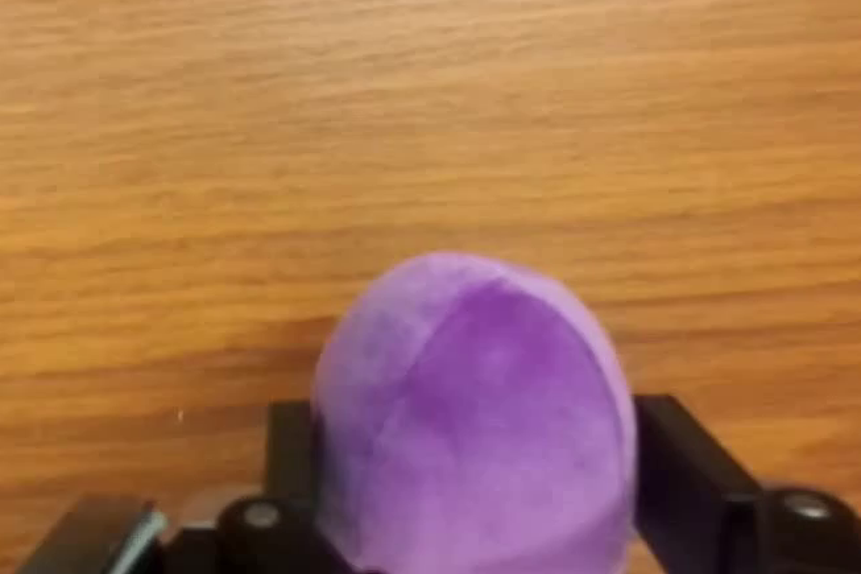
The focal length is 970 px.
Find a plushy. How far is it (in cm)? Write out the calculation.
Position in the image: (471, 384)
Edge pixels: (322, 454), (634, 454)
Apparent span = 634 - 322 = 312 px
True span ≈ 4.8 cm
Distance from the camera = focal length * true span / apparent span = 970 * 4.8 / 312 = 14.9 cm
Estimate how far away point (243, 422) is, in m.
0.231
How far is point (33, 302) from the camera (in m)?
0.220
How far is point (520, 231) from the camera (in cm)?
22.8
